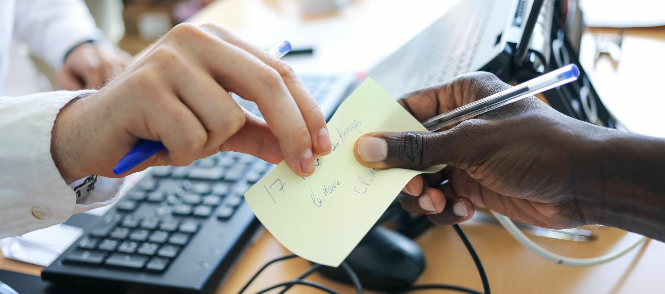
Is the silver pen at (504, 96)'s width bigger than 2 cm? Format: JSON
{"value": false}

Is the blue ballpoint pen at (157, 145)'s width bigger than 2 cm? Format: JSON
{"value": false}

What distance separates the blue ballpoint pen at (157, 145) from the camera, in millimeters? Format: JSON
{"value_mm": 294}

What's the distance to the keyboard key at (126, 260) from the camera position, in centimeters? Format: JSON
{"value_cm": 38.3}

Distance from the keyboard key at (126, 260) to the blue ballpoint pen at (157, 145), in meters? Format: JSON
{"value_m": 0.139}

